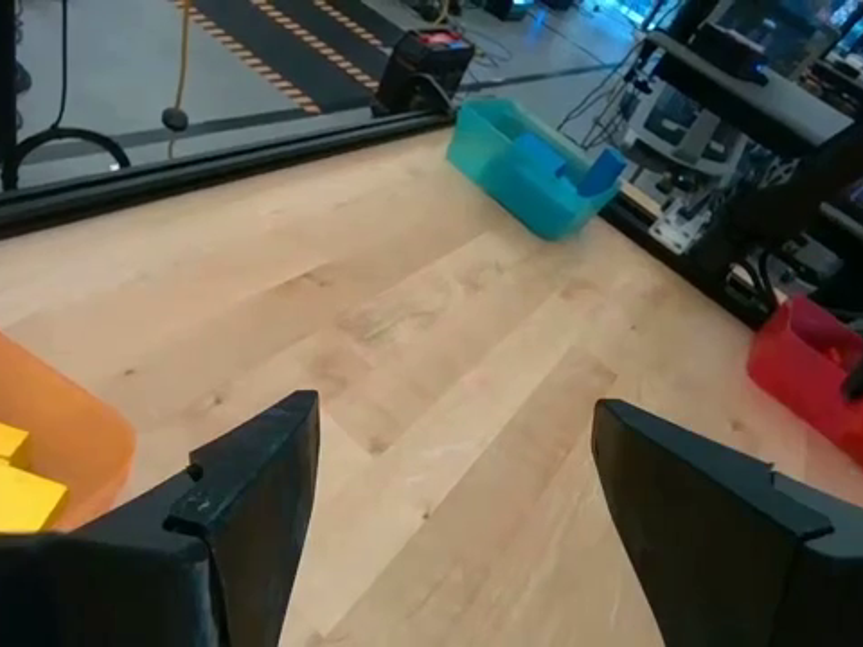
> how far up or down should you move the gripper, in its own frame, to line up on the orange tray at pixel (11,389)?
2.3 inches down
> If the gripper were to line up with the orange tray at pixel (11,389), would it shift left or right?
Left
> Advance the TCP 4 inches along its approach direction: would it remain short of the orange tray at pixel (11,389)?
Yes
